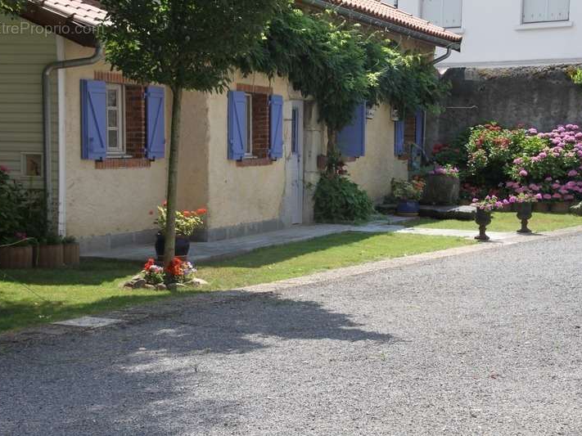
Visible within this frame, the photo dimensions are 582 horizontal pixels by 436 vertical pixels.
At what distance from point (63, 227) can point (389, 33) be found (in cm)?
976

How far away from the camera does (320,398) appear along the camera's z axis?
531 centimetres

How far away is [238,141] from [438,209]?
17.8ft

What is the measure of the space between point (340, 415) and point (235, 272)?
554 cm

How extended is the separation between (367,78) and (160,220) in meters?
6.72

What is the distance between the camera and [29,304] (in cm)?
832

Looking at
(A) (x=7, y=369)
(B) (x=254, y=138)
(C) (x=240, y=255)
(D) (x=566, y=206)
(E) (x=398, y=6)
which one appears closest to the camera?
(A) (x=7, y=369)

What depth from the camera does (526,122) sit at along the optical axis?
66.1 feet

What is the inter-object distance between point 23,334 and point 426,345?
2996 mm

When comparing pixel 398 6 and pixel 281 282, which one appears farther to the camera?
pixel 398 6

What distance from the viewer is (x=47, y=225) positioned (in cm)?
1107

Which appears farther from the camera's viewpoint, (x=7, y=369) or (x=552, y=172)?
(x=552, y=172)

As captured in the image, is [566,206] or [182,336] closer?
[182,336]

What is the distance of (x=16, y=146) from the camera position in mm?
11430

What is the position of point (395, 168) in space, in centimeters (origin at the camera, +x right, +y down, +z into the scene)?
(221, -104, 1974)

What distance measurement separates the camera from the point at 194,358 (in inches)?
248

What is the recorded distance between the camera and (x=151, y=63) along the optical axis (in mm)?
9224

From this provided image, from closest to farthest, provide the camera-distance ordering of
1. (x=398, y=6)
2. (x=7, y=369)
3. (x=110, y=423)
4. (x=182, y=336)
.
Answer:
1. (x=110, y=423)
2. (x=7, y=369)
3. (x=182, y=336)
4. (x=398, y=6)

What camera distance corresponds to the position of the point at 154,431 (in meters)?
4.71

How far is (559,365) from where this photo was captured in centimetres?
616

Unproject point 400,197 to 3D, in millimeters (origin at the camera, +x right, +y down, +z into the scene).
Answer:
(2155, -402, 18395)

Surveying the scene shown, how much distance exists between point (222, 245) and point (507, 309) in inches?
214

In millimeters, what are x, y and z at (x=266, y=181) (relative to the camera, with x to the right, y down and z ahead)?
(-389, -584, 14843)
